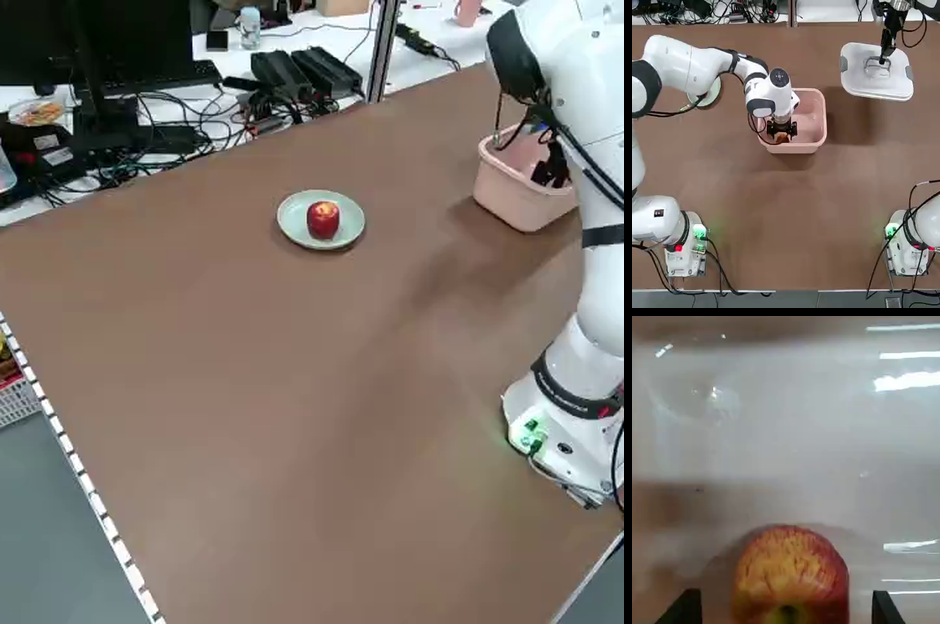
Prompt: Please state the horizontal and vertical adjustment that aligns the gripper's axis with the red-and-yellow apple near [790, 593].
Response: Right 0.1 inches and up 0.3 inches

